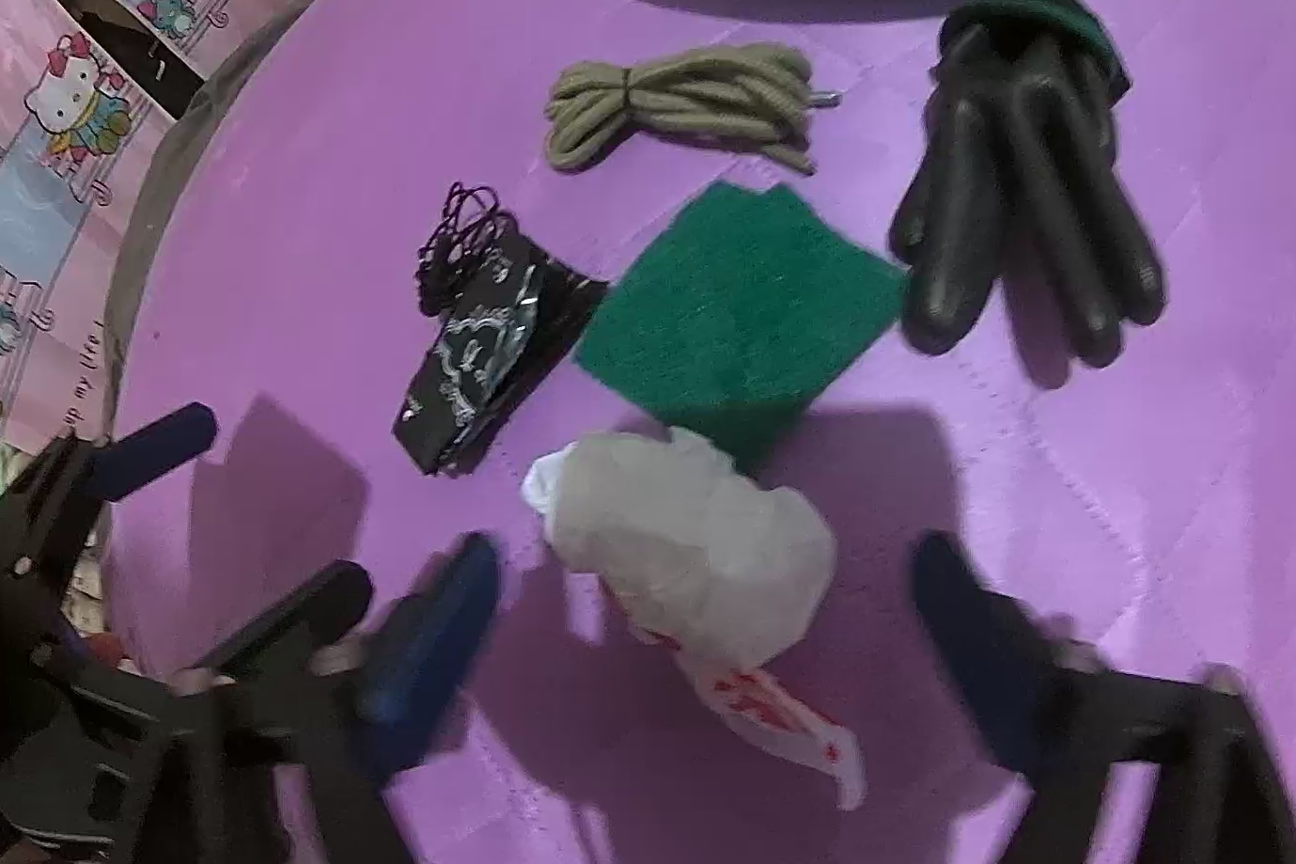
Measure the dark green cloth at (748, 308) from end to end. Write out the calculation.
True span ~ 7.2 cm
Endpoints: (664, 423), (817, 217)
Span in pixels = sqrt((817 - 664)**2 + (423 - 217)**2) = 257 px
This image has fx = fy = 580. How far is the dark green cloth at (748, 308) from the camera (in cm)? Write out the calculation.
Depth = focal length * true span / span in pixels = 580 * 7.2 / 257 = 16.2 cm
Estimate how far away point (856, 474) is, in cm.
14.1
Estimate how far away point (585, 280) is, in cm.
17.0
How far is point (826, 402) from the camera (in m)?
0.148
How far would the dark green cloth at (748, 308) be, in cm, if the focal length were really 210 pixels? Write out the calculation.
Depth = focal length * true span / span in pixels = 210 * 7.2 / 257 = 5.9 cm
